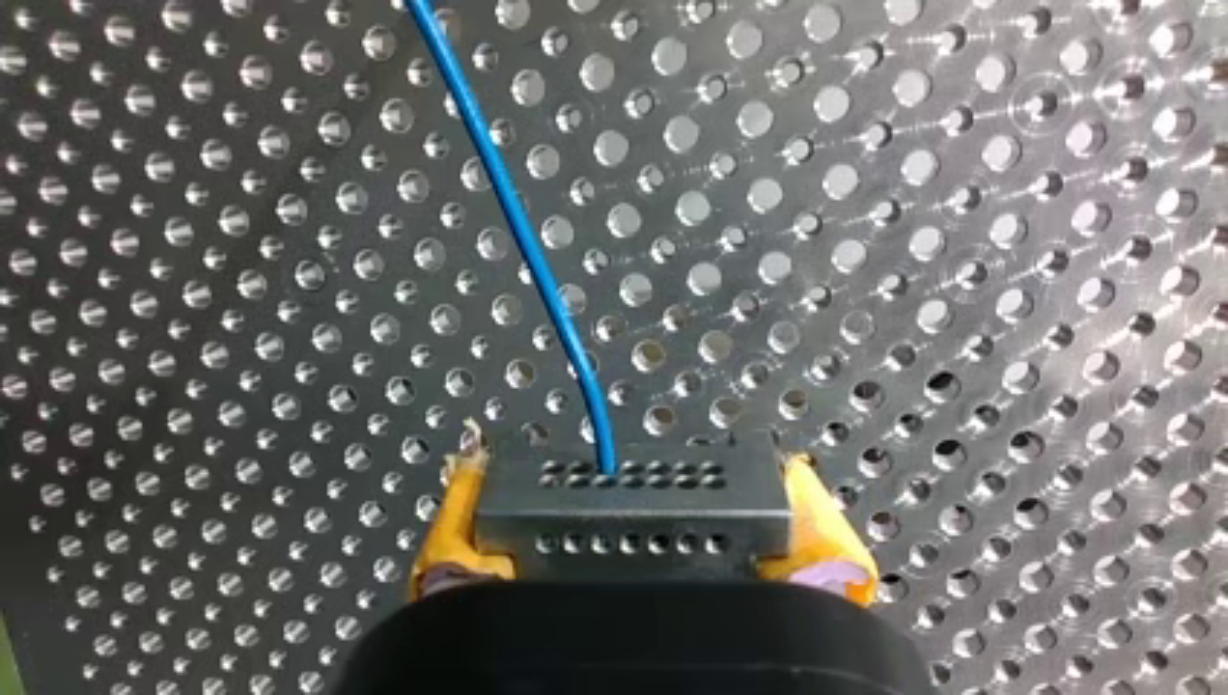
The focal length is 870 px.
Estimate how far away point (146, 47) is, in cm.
26.0
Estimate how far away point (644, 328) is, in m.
0.255
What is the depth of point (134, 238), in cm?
28.1
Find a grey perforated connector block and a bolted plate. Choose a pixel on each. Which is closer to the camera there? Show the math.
Grey perforated connector block: at (676, 519), depth ~ 11.1 cm
Bolted plate: at (876, 198), depth ~ 23.4 cm
Comparison: 11.1 < 23.4
Closer to the camera: grey perforated connector block
